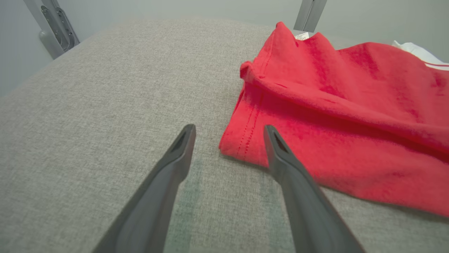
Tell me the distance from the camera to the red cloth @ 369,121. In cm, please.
12.1 centimeters
